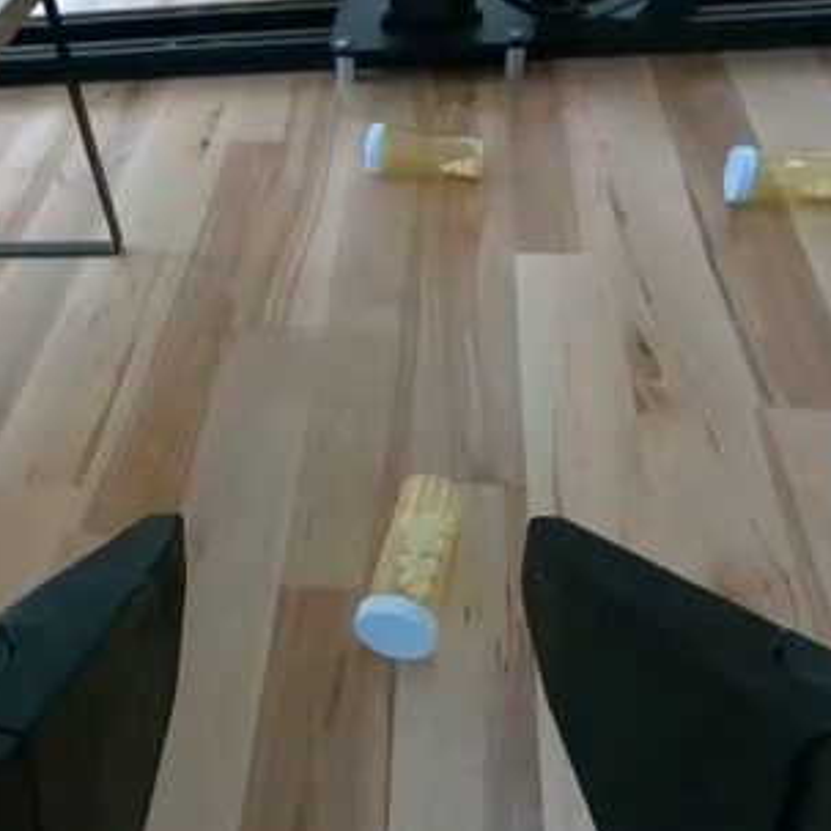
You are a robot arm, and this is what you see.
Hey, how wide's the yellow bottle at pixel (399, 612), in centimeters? 2.3cm.
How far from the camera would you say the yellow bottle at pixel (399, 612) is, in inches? 10.9in.
